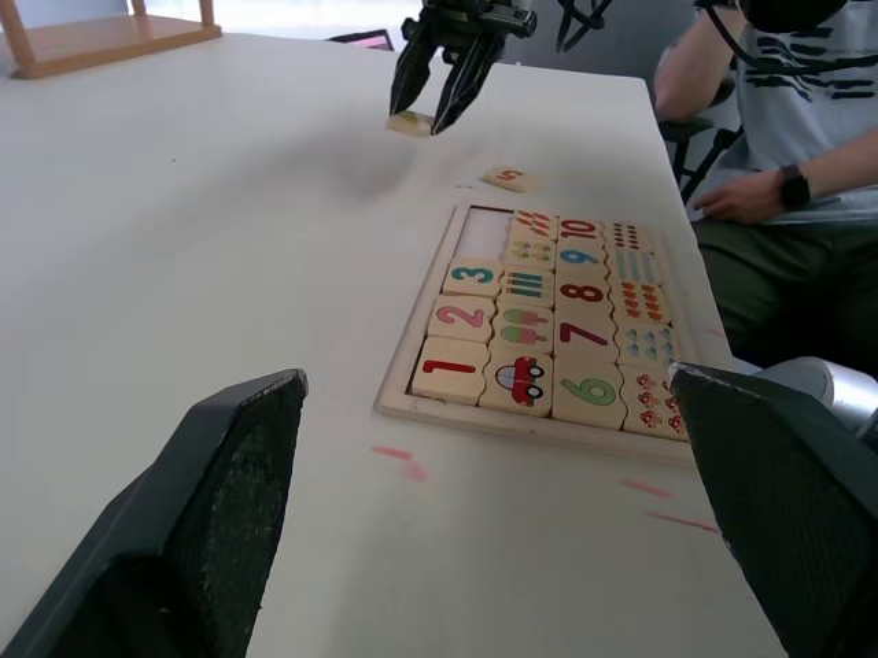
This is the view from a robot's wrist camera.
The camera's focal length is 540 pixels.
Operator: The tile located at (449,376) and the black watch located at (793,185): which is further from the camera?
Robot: The black watch is deeper.
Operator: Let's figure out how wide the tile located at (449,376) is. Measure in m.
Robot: Something like 0.027m.
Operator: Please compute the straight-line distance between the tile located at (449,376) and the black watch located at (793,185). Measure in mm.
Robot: Close to 898mm.
